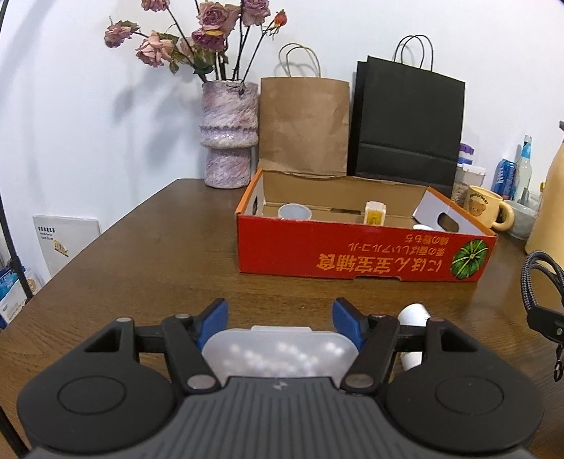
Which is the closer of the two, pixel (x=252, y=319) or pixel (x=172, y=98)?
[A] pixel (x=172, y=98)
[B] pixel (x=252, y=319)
[B] pixel (x=252, y=319)
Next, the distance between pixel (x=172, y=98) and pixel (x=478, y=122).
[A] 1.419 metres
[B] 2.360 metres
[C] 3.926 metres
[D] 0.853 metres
[D] 0.853 metres
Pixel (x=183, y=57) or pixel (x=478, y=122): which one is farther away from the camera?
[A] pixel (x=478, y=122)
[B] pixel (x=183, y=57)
[A] pixel (x=478, y=122)
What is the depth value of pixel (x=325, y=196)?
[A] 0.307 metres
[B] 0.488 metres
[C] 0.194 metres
[B] 0.488 metres
